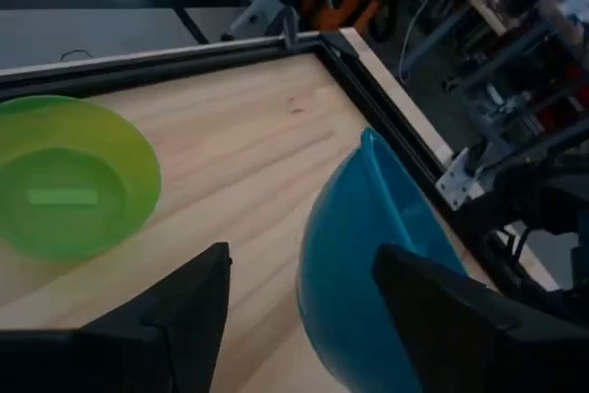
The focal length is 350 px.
- Sideways, where's the blue bowl at pixel (359,274) compared to the fingertips?
- right 0.018 m
- how much further does the gripper need to advance to be level with the blue bowl at pixel (359,274)
- roughly 0.011 m
- What up/down adjustment of the end effector, in its own frame, centers it on the blue bowl at pixel (359,274)?
- down 0.012 m
